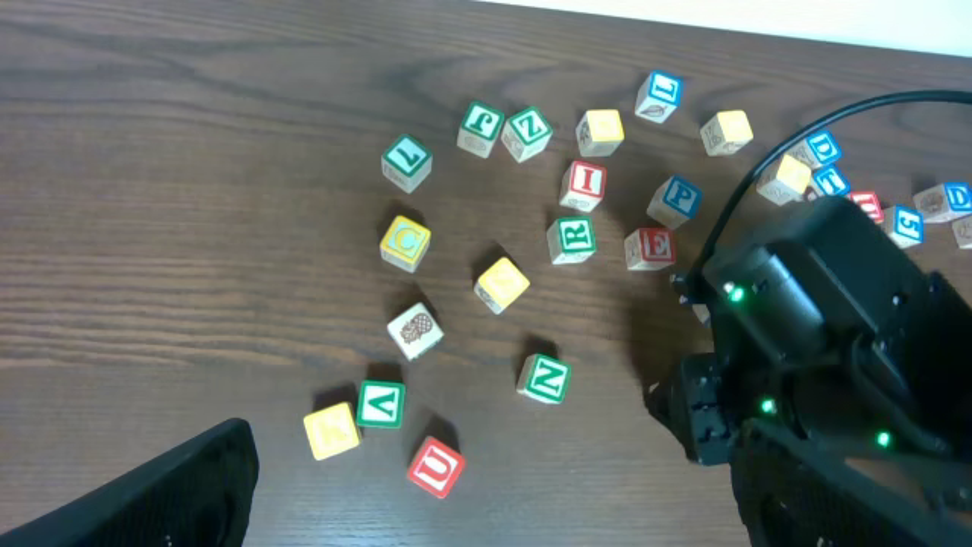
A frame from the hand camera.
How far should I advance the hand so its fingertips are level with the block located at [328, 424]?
Roughly 0.183 meters.

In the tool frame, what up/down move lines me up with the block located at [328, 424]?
0.166 meters down.

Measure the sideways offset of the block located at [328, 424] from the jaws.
0.109 meters left.

